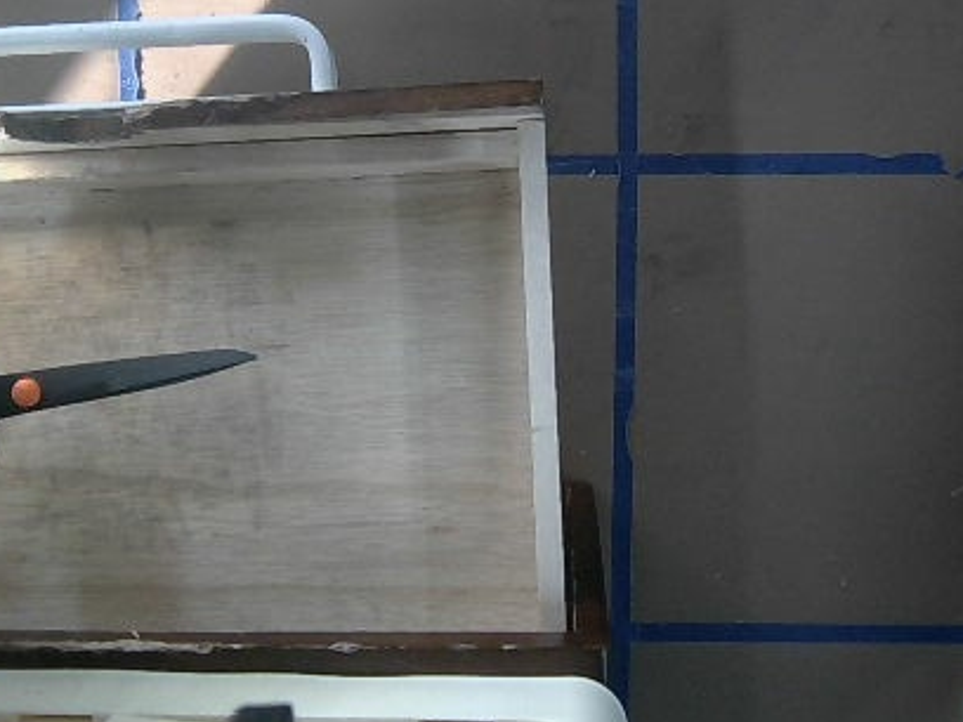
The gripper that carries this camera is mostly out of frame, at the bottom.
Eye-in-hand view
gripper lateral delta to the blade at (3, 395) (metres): left 0.196
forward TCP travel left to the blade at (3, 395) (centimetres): 21.2
